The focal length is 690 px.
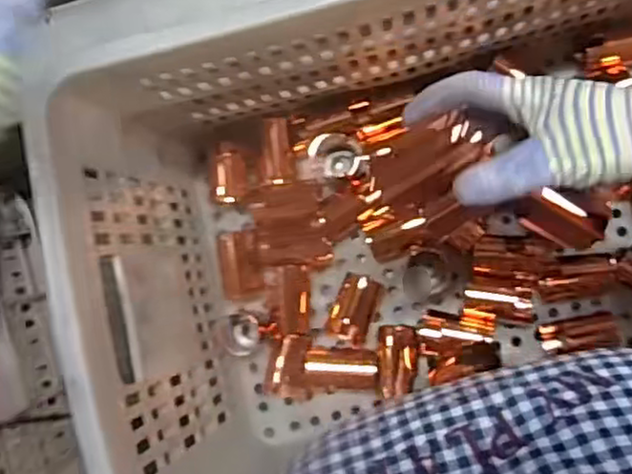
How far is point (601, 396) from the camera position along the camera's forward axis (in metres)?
0.285

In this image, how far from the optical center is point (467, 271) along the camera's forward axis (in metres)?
0.656

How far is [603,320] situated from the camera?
63.0 cm

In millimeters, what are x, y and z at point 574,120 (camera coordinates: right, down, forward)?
(147, -67, 380)

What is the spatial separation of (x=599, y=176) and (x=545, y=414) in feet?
0.502

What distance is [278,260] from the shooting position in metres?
0.689

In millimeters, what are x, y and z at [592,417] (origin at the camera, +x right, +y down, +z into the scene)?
(112, 72, 278)

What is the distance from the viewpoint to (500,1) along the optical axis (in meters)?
0.499

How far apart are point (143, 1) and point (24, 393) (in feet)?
1.221

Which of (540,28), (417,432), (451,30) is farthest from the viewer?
(540,28)

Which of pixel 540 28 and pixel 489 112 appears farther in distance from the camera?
pixel 540 28

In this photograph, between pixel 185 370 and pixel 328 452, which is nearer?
pixel 328 452

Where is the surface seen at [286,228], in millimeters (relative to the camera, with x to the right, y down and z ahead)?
(-26, -10, 684)

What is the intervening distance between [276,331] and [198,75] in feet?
0.894

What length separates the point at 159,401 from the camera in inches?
21.54

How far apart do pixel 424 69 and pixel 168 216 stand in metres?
0.268

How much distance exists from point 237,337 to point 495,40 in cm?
37.8

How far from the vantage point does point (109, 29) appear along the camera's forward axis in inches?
22.95

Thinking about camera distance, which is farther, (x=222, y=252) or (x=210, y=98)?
(x=222, y=252)

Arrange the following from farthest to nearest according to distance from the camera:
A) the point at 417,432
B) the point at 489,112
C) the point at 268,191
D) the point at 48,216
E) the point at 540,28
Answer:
the point at 268,191 > the point at 540,28 > the point at 48,216 > the point at 489,112 > the point at 417,432

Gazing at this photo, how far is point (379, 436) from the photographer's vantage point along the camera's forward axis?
0.309 meters

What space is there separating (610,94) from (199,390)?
16.59 inches

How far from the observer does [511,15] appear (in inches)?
21.02
